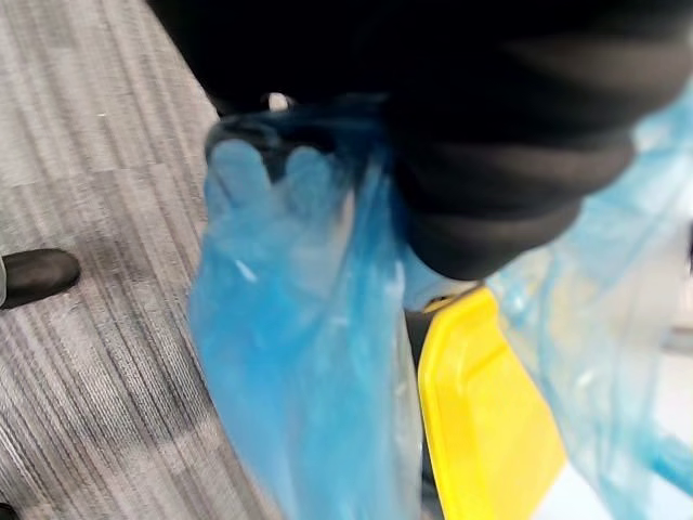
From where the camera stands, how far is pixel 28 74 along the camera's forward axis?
463 millimetres

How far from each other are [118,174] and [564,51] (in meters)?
0.644

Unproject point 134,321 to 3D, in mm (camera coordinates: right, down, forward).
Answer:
(-362, 84, 534)

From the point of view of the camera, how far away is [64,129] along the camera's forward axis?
0.488m

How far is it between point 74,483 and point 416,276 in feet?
2.223

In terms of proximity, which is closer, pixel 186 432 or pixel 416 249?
pixel 416 249

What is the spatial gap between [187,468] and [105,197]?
47.7 centimetres

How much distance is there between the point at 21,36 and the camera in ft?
1.495

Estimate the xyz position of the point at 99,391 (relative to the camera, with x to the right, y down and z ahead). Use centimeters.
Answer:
(-40.0, 18.9, 50.6)

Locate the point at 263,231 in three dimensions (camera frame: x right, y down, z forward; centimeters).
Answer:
(-2.7, -1.1, 9.7)

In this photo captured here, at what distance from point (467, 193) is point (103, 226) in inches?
24.39

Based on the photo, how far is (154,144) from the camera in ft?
1.798

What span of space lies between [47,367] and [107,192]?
0.904 ft

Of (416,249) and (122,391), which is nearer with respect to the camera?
(416,249)

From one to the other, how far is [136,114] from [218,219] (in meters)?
0.587

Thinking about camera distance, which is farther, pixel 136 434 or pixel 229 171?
pixel 136 434

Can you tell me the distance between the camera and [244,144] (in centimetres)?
8.6

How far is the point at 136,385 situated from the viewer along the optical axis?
1.752ft

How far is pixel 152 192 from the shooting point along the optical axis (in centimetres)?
54.8

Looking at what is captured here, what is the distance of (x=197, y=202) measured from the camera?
58.5cm

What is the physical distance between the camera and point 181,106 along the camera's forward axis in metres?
0.571
